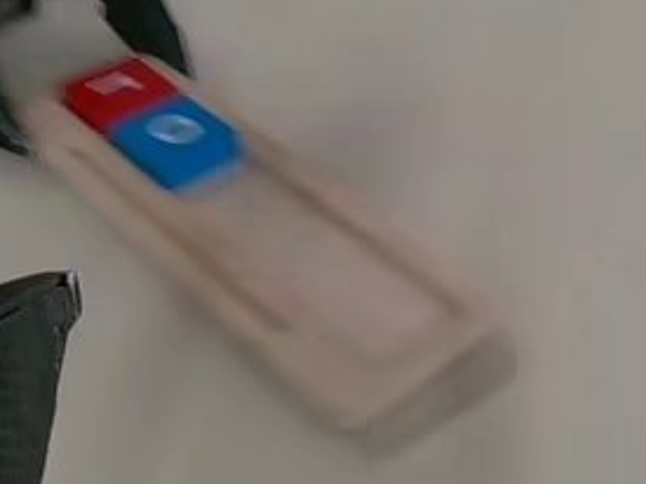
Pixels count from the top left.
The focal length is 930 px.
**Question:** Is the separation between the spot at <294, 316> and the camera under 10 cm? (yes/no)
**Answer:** No.

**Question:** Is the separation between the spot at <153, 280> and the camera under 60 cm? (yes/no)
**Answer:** Yes.

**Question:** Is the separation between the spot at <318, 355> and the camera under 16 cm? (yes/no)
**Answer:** No.

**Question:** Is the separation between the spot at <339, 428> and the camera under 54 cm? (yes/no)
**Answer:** Yes.

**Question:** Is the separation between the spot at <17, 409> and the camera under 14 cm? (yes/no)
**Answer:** Yes.

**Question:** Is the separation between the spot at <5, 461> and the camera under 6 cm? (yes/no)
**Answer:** No.

